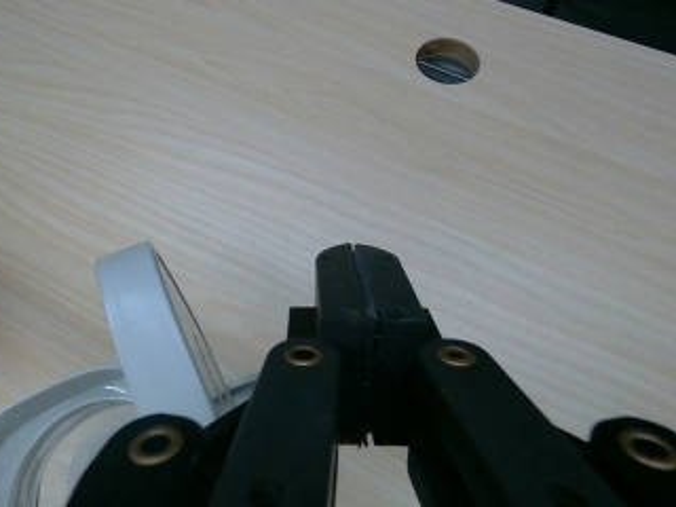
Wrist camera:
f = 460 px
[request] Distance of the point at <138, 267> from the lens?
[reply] approx. 93 millimetres
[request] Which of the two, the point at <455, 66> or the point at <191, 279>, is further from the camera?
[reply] the point at <455, 66>
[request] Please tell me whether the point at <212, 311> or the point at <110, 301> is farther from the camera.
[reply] the point at <212, 311>
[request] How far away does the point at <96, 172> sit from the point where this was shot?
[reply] approx. 311 millimetres
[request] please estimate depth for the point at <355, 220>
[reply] approx. 300 millimetres
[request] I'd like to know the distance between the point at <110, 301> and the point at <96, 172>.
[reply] approx. 264 millimetres
